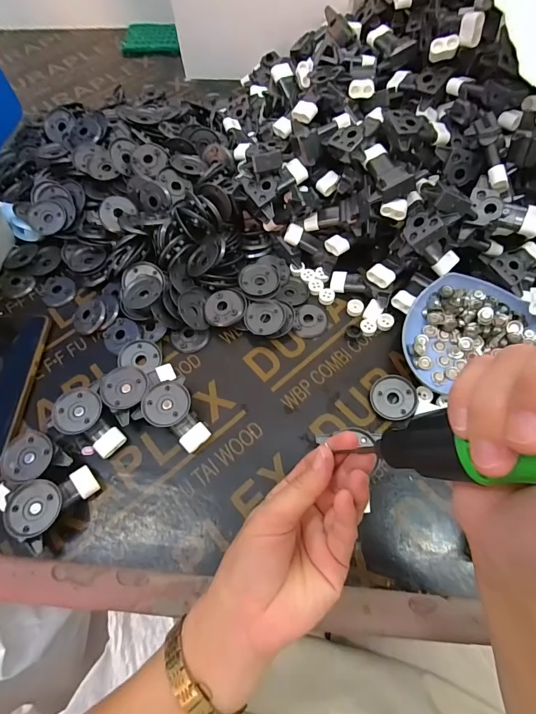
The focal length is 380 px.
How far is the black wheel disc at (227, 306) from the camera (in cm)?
40.2
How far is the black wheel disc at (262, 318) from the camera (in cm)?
39.7
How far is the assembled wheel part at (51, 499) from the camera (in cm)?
31.8
